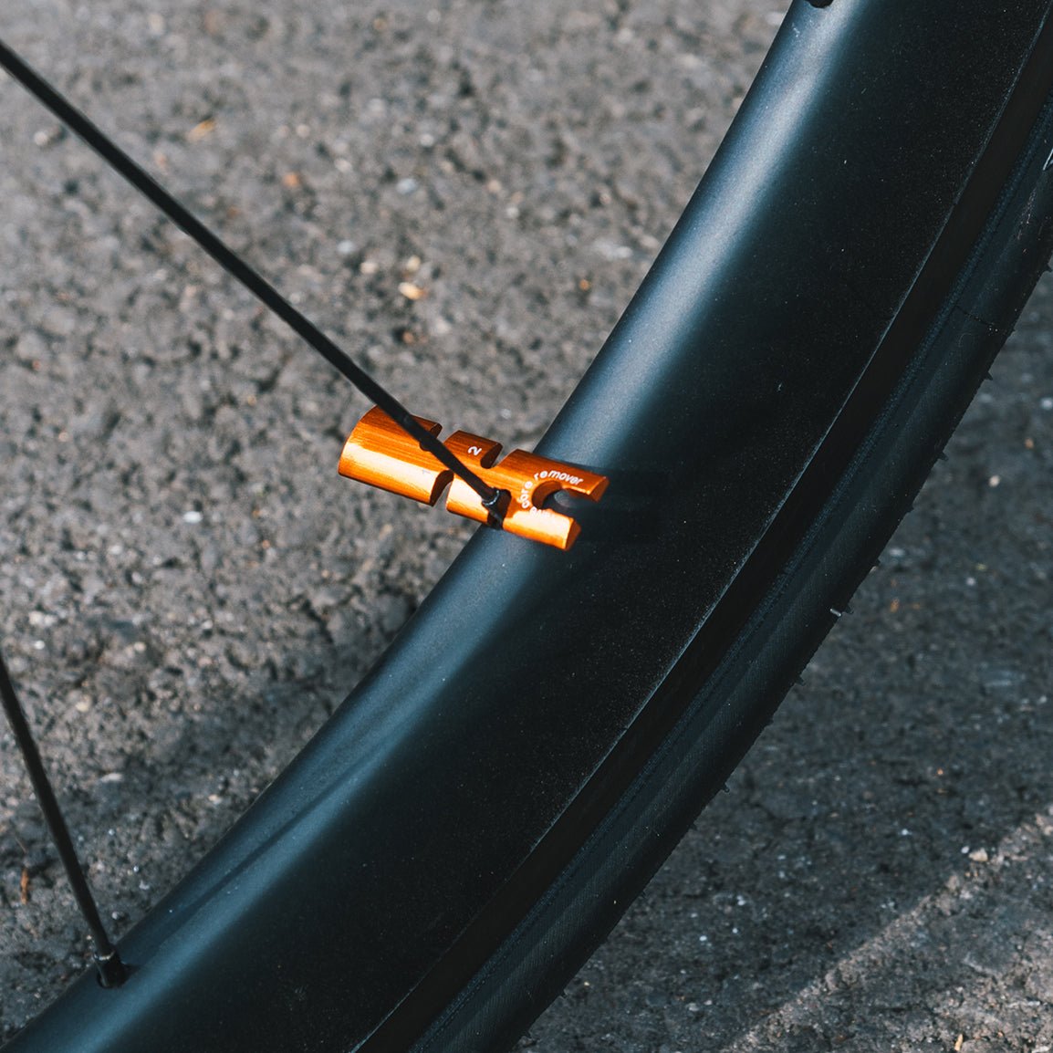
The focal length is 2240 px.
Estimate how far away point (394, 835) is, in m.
0.35
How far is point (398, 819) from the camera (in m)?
0.35
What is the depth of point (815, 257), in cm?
36.9
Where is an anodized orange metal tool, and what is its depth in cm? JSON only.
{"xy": [431, 476], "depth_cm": 36.2}
